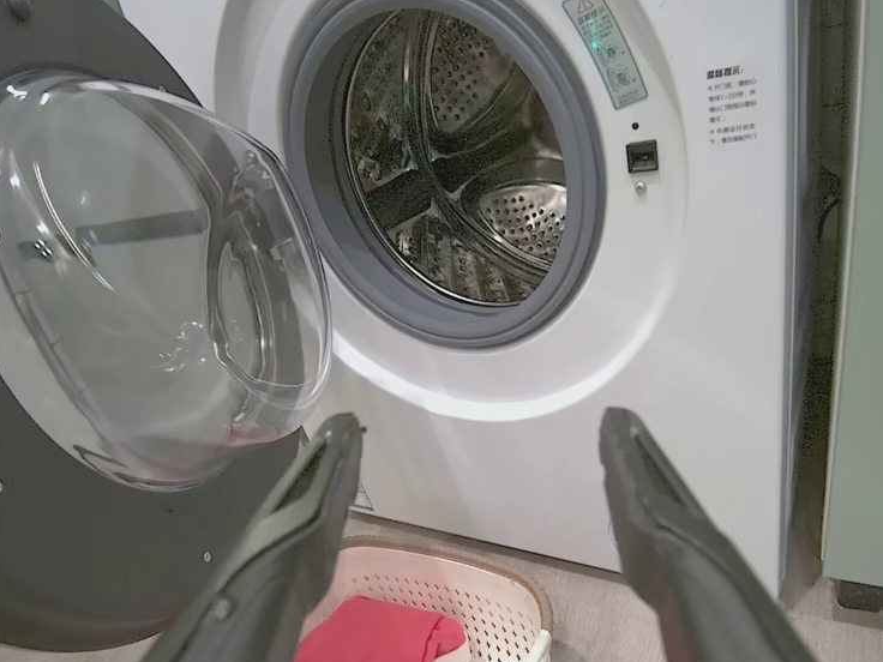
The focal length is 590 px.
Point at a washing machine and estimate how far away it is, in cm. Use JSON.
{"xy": [457, 127], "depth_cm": 83.8}
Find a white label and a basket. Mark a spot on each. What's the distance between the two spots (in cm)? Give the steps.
White label: pixel (730, 79), depth: about 37.0 cm
Basket: pixel (431, 581), depth: about 60.8 cm
Offset across the image: about 46.7 cm
Depth offset = 60.8 - 37.0 = 23.8 cm
Straight-line distance = sqrt(offset across the image^2 + depth offset^2) = sqrt(46.7^2 + 23.8^2) = 52.4 cm
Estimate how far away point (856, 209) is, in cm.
38.3
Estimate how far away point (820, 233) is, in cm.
45.5
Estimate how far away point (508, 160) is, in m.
0.831
